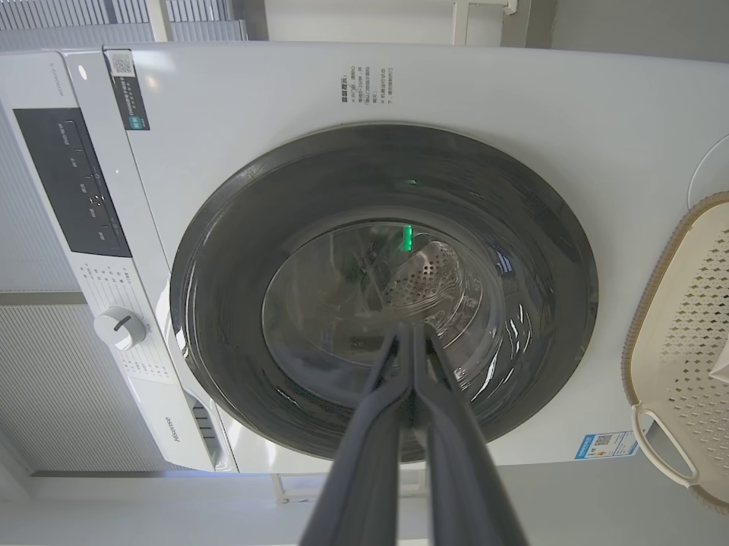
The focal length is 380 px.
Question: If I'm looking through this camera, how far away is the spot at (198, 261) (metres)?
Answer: 0.363

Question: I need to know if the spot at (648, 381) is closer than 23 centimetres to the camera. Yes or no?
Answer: No

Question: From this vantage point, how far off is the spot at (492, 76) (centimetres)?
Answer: 30.9

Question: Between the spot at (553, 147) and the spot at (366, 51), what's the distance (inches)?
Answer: 7.5

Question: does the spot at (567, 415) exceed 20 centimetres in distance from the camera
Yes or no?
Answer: Yes

